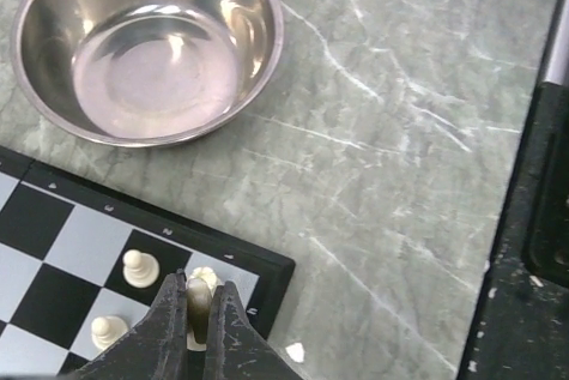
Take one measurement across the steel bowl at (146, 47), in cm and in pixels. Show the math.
True span ≈ 13.6 cm
Edge pixels: (13, 42), (282, 42)
Apparent span = 282 - 13 = 269 px
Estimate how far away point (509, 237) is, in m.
0.262
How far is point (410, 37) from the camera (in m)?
0.310
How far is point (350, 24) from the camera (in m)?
0.314
